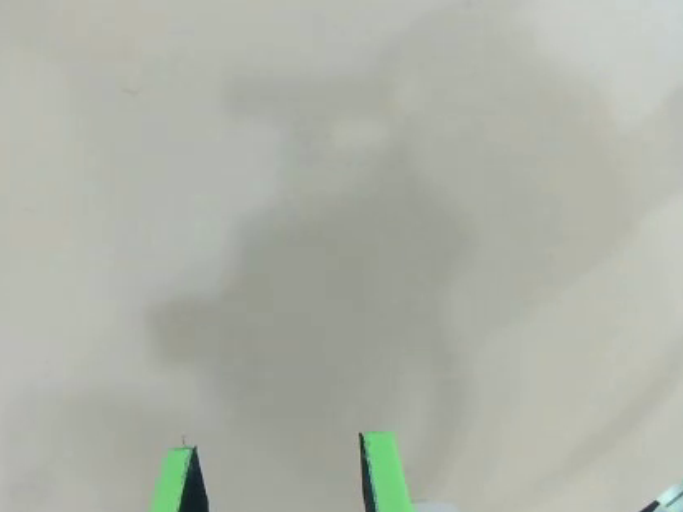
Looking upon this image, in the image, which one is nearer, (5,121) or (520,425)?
(5,121)

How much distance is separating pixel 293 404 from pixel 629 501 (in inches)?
9.51

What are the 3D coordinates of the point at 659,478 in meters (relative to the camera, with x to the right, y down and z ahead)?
(0.222, 0.145, 0.351)

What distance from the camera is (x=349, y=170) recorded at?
0.981ft

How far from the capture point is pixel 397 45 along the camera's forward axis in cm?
29.6

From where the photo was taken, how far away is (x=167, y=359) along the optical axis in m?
0.296

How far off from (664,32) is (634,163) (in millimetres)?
89

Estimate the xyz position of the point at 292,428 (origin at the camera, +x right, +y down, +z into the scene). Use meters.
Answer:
(-0.026, 0.092, 0.310)

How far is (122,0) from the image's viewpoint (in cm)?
27.3

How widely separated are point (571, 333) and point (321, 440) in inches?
6.11

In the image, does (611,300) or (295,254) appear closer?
(295,254)

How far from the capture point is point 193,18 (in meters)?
0.280

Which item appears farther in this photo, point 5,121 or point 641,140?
point 641,140

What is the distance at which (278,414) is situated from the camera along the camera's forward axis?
0.308m

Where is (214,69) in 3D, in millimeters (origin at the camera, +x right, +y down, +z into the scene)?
(-61, -94, 284)

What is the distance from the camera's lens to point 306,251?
0.986 ft

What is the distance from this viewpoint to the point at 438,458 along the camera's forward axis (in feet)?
1.062

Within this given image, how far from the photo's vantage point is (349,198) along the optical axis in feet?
0.986

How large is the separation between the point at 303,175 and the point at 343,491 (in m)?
0.175

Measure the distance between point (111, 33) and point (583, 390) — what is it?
32.9 centimetres

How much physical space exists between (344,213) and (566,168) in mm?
128
